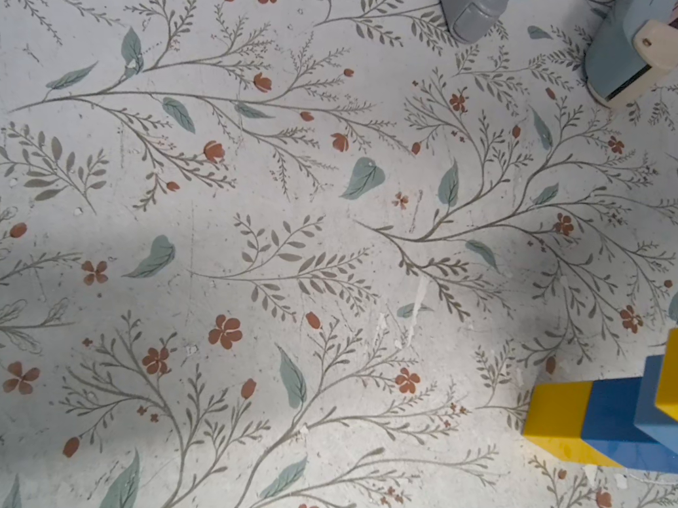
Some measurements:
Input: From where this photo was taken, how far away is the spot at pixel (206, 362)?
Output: 8.2 in
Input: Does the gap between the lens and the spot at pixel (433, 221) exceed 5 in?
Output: Yes
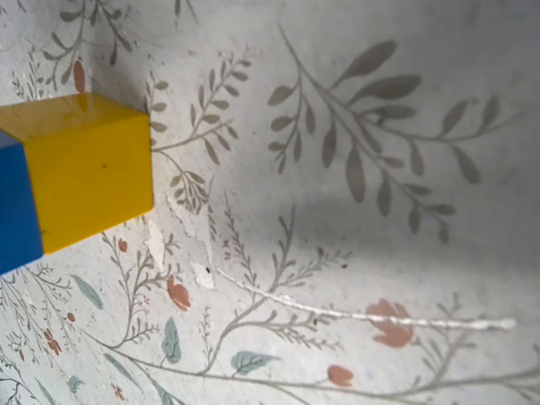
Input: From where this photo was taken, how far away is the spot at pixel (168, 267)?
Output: 5.9 in
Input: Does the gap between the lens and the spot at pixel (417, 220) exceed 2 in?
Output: Yes
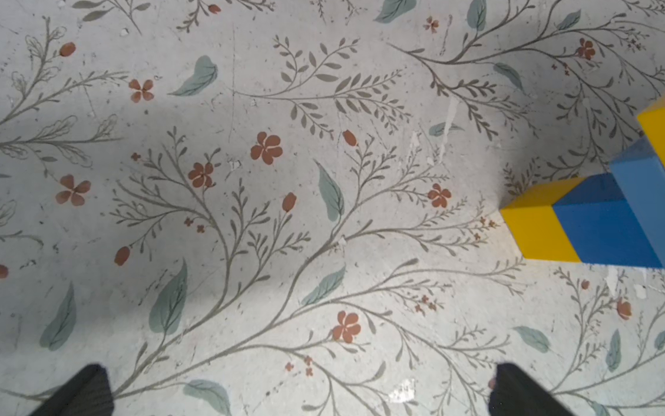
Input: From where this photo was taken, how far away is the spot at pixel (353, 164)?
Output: 8.8 in
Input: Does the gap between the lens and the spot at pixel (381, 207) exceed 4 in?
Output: Yes
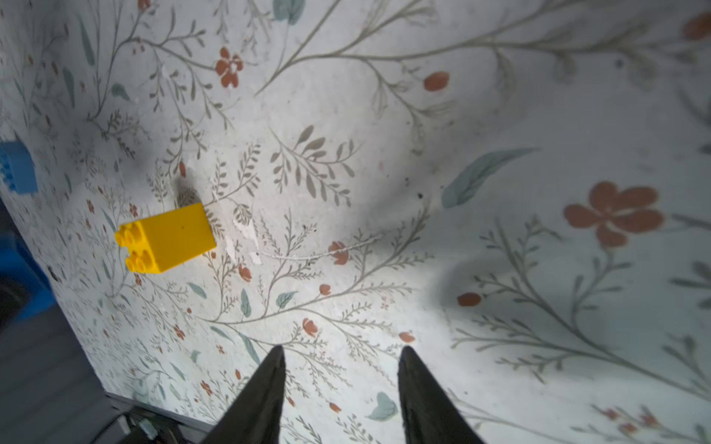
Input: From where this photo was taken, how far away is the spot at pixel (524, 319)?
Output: 3.7 in
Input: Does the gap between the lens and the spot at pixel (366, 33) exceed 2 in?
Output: Yes
